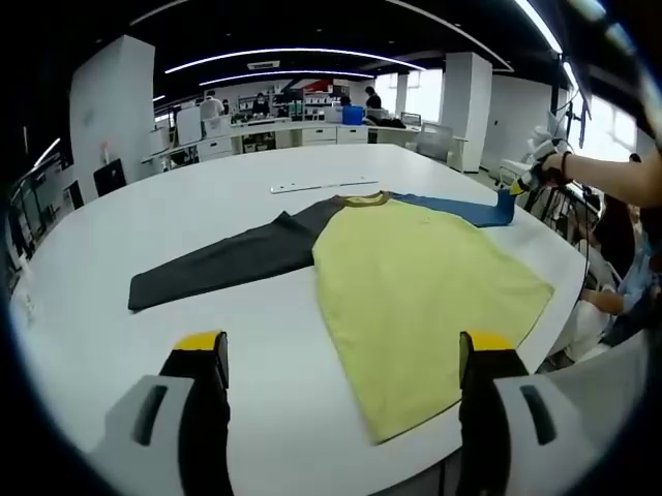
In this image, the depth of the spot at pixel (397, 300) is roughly 248 mm.
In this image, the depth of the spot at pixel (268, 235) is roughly 353 mm.
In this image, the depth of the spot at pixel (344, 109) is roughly 2314 mm.
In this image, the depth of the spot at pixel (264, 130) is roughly 2059 mm.
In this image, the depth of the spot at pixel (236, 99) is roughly 4920 mm.
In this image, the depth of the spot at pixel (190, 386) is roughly 52 mm.
